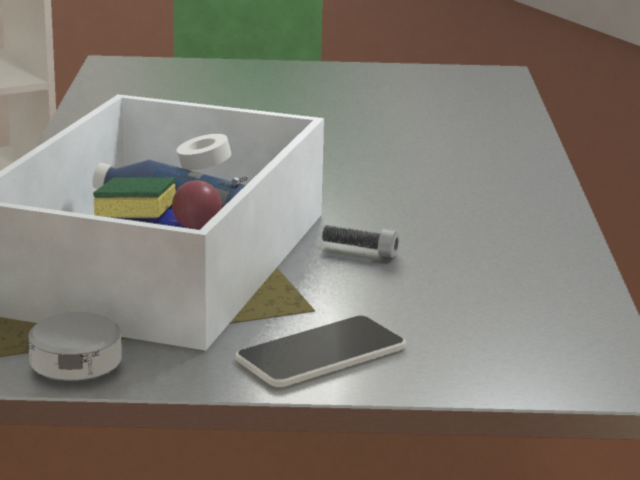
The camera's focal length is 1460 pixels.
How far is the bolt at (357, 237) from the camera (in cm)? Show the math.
Actual span ≈ 8.6 cm
Edges: (322, 232), (398, 244)
Span in pixels = √((398 − 322)² + (244 − 232)²) = 77 px
Distance = focal length × actual span / span in pixels = 1460 × 8.6 / 77 = 163.1 cm
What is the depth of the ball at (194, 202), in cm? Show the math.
Actual span ≈ 5.0 cm
Edges: (177, 220), (212, 186)
Span in pixels = √((212 − 177)² + (220 − 186)²) = 49 px
Distance = focal length × actual span / span in pixels = 1460 × 5.0 / 49 = 149.0 cm
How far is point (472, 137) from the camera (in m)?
2.031
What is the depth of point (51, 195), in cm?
160.8
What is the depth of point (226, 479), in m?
2.373
